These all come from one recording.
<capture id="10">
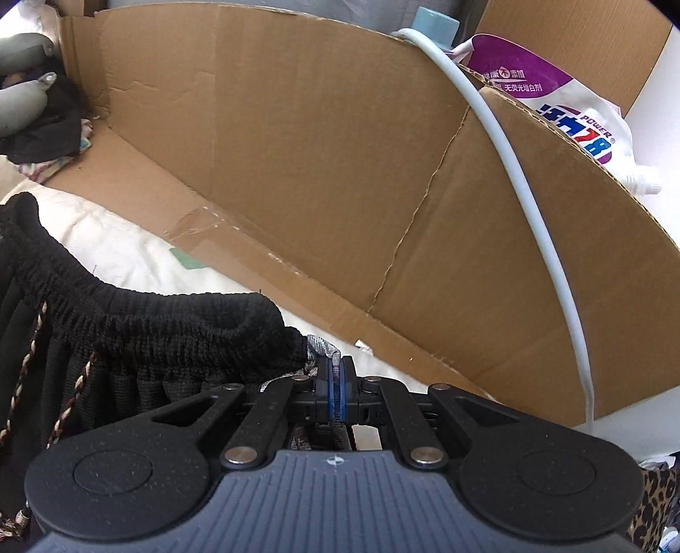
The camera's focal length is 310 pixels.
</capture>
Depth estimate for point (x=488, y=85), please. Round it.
0.12 m.
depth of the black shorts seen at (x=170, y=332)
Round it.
Depth: 0.14 m.
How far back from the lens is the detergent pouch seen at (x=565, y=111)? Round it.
0.15 m, roughly.
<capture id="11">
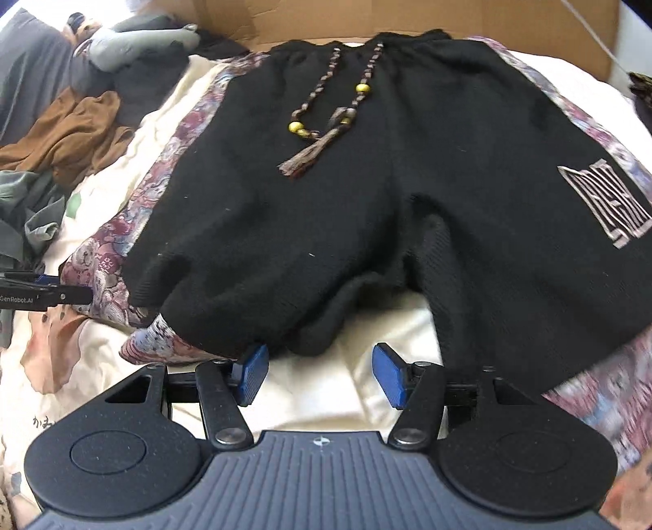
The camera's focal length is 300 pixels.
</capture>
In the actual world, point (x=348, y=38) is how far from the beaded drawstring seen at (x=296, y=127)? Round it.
Roughly 0.41 m in a straight line.
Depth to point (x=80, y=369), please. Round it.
0.22 m or so.
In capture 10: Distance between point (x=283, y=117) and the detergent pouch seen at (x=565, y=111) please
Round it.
Straight line: 0.21 m.
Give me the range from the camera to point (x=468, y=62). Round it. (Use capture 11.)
Estimated at 0.26 m.
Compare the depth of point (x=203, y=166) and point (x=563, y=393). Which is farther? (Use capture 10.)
The farther one is point (x=203, y=166).
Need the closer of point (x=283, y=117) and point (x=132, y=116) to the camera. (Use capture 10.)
The nearer one is point (x=283, y=117).
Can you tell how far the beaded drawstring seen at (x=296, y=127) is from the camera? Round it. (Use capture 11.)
It's about 0.27 m away.
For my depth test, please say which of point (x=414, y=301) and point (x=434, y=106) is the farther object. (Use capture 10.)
Point (x=414, y=301) is the farther one.
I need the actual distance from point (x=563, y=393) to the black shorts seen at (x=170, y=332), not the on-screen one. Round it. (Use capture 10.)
Straight line: 0.28 m.
